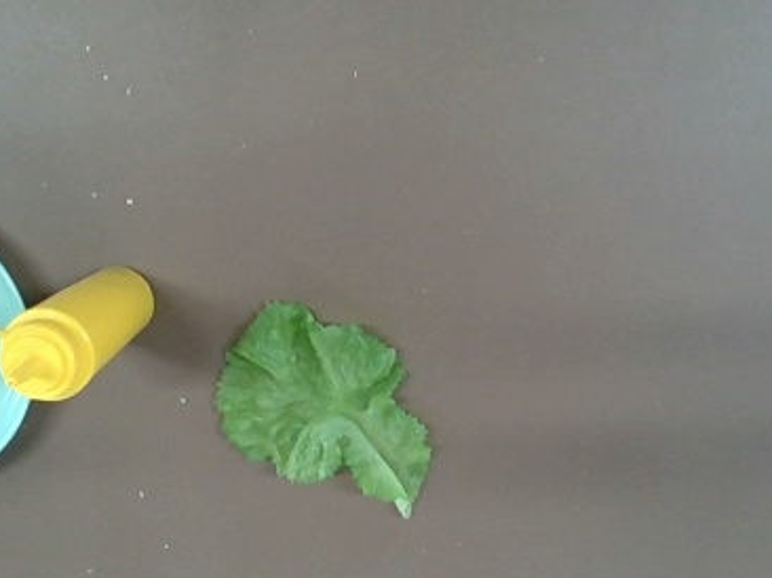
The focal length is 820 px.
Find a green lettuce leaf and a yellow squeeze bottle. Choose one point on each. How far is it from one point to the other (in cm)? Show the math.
Green lettuce leaf: at (309, 406), depth ≈ 54.4 cm
Yellow squeeze bottle: at (60, 342), depth ≈ 39.3 cm
Gap across the image ≈ 12.1 cm
Depth gap = 54.4 - 39.3 = 15.1 cm
Total distance = √(gap across the image² + depth gap²) = √(12.1² + 15.1²) = 19.3 cm
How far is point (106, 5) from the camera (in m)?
0.495
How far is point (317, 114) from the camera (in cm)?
50.9
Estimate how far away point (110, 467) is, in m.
0.566
